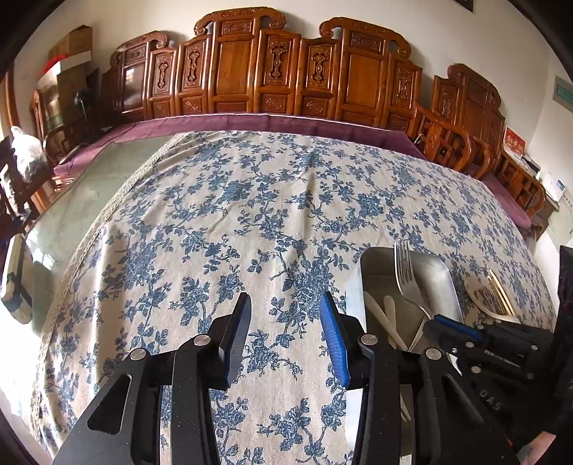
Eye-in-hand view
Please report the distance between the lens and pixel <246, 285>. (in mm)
244 mm
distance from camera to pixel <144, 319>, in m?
0.199 m
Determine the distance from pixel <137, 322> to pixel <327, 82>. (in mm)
1237 mm
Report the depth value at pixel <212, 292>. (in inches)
9.2 in
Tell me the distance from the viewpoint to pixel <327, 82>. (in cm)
91.3 cm
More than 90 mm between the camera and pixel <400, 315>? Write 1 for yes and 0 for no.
1
